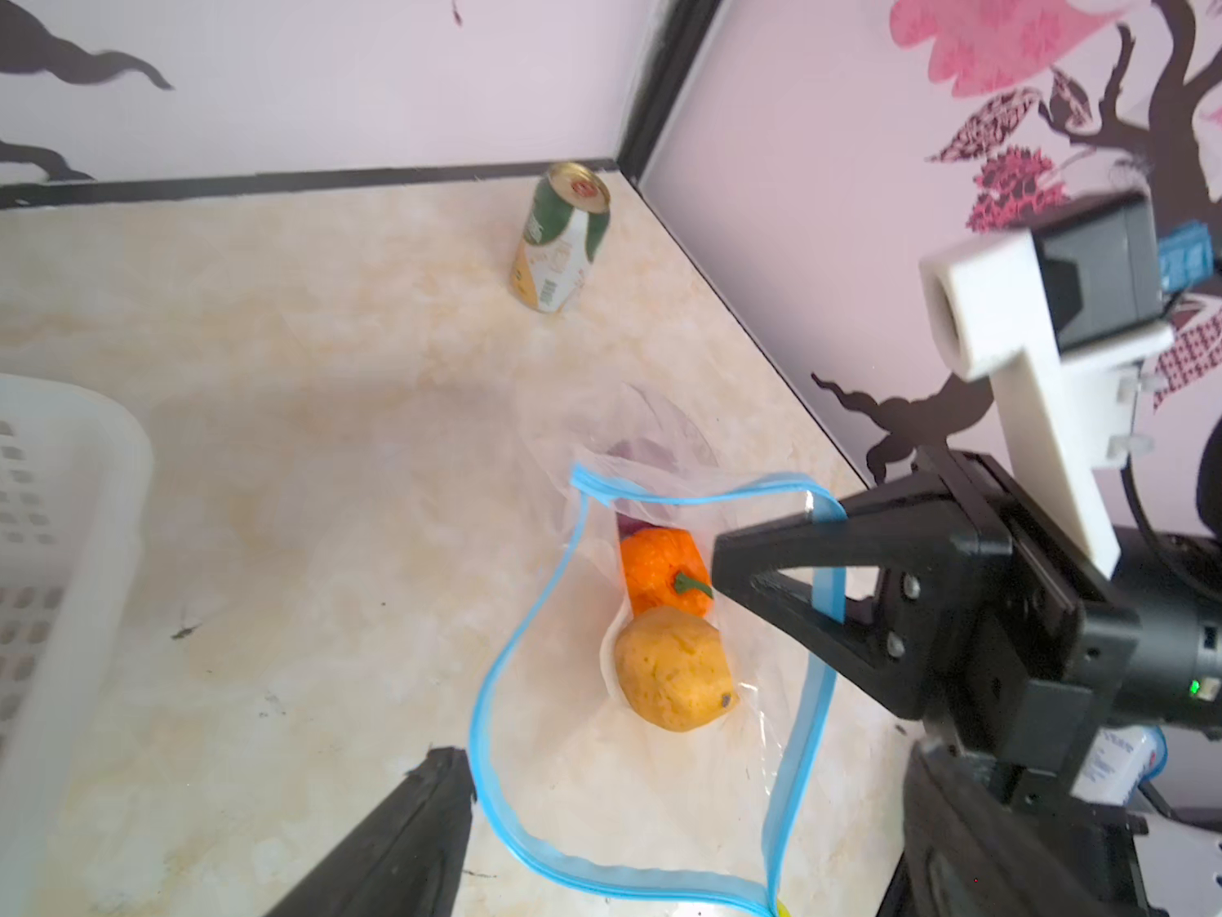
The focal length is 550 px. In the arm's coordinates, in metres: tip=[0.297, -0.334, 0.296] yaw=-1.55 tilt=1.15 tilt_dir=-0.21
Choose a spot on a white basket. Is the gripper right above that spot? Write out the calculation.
White basket: at (60, 440)
Where the gripper would land: (438, 863)
Offset right in the image ≈ -0.198 m
Offset up in the image ≈ 0.135 m
Image right, in the arm's axes = (cos(yaw), sin(yaw)) = (cos(-1.55), sin(-1.55)) = (0.021, -1.000)
Image up, in the arm's axes = (-sin(yaw), cos(yaw)) = (1.000, 0.021)
Move = offset right × image right + offset up × image up = -0.198 × (0.021, -1.000) + 0.135 × (1.000, 0.021) = (0.131, 0.201) m
Goal = tip + move = (0.297, -0.334) + (0.131, 0.201) = (0.428, -0.133) m
Distance to move = √(0.131² + 0.201²) = 0.240 m
Lined up (within 0.02 m)? 0.240 ≥ 0.02, so no
